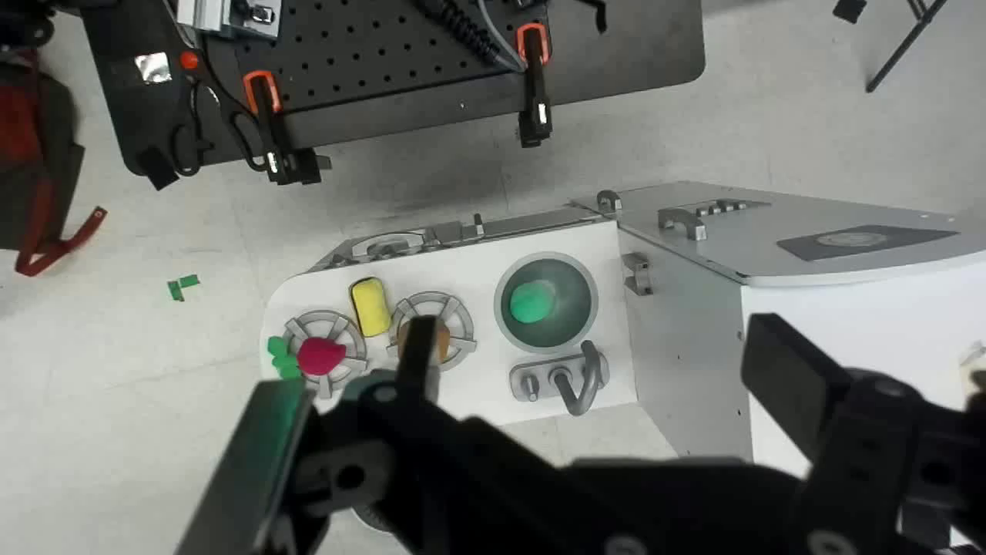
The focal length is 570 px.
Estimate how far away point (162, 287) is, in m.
1.319
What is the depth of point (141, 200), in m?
1.273
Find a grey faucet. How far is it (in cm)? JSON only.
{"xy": [576, 403], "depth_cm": 79.6}
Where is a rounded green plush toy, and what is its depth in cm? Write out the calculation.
Location: (532, 297)
Edges: (510, 301), (555, 301)
Span in the image = 555 - 510 = 45 px
Physical span ~ 7.1 cm
Depth = focal length * physical span / span in the image = 570 * 7.1 / 45 = 89.9 cm
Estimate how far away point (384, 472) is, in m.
0.112
